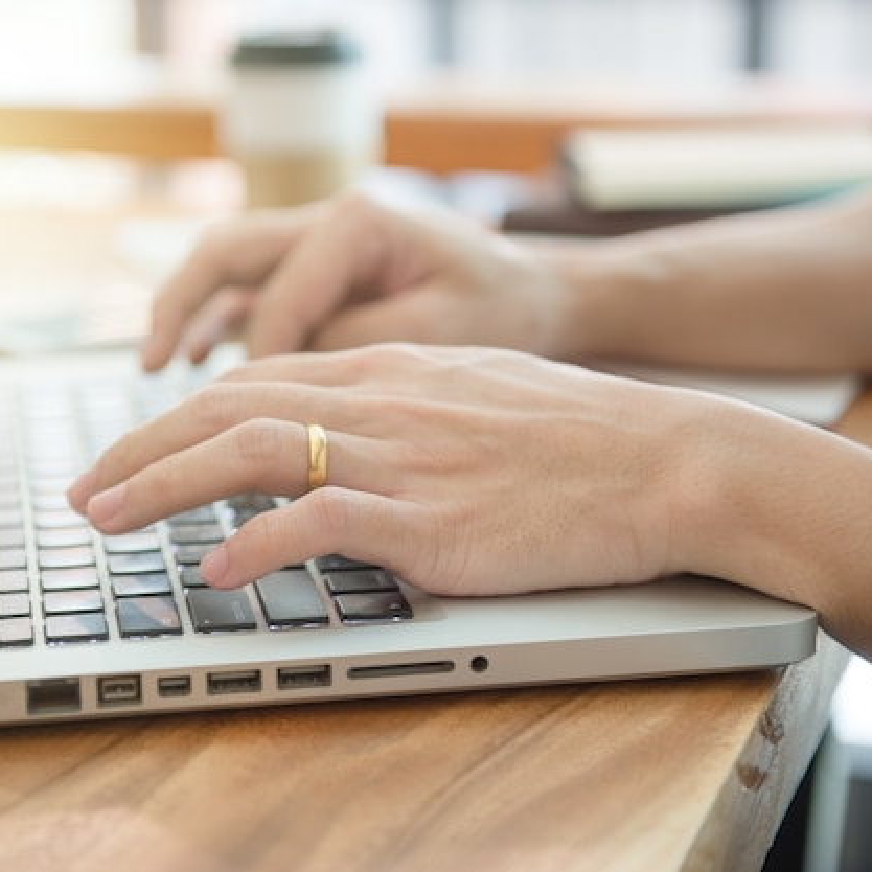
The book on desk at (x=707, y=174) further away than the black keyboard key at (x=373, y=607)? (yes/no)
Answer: Yes.
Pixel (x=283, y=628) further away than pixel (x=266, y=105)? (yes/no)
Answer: No.
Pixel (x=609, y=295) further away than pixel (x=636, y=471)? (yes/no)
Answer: Yes.
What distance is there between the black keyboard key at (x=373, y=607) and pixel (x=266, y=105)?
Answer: roughly 445 millimeters
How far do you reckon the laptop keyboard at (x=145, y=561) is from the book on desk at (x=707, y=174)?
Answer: Somewhere around 433 millimeters.
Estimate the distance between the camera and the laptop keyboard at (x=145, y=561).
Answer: About 643 millimeters.
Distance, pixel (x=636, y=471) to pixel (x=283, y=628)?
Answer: Approximately 108 millimeters.
